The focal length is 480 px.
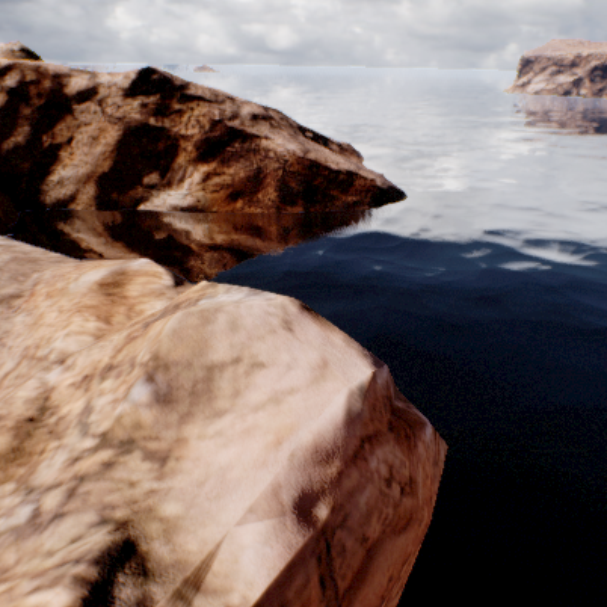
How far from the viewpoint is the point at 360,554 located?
494 centimetres

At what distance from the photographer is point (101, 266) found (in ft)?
30.3

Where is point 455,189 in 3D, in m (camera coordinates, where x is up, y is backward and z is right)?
(10.33, -43.15, 13.83)

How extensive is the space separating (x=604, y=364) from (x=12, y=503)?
2032cm

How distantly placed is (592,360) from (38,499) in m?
20.2

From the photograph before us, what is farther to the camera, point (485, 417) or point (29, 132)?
point (29, 132)

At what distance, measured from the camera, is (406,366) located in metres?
18.8

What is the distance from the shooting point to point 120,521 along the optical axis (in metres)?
4.18

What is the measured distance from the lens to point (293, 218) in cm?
3570

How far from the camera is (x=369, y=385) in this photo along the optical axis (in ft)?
18.1

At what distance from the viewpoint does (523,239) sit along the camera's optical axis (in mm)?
31542

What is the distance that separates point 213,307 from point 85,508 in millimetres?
2628

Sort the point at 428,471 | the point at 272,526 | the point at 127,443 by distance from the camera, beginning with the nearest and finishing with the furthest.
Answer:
the point at 272,526 < the point at 127,443 < the point at 428,471

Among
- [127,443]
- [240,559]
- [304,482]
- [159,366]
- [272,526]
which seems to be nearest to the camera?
[240,559]

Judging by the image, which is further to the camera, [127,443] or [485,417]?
[485,417]

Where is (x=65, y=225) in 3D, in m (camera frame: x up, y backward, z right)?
(5.32, -34.27, -16.22)

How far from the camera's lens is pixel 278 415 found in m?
5.08

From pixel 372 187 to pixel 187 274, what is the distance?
58.2 ft

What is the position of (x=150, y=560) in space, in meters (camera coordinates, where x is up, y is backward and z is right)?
(-2.03, -3.86, -1.20)

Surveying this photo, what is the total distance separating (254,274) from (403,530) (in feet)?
72.4

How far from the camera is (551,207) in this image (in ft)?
125

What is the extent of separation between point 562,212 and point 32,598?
41.4m

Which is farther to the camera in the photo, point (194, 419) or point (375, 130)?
point (375, 130)
